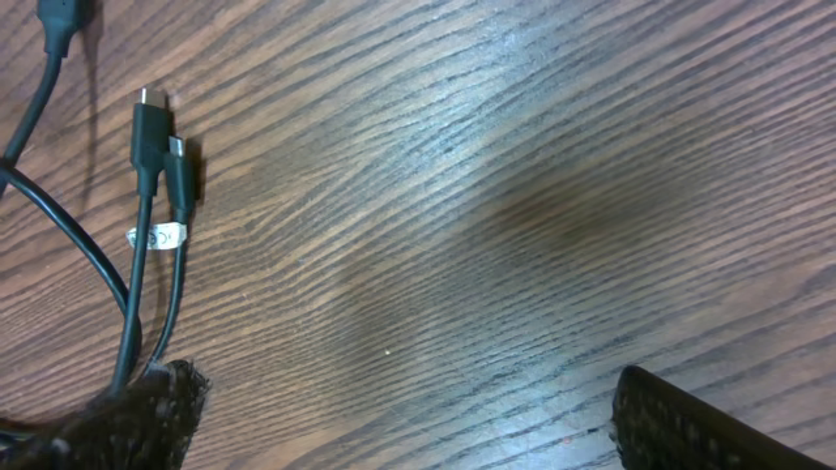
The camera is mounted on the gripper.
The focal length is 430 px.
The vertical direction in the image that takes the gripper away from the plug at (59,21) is down.
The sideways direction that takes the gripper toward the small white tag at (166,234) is left.
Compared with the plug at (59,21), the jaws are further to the right in the image.
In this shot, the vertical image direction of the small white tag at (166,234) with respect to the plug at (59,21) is down.
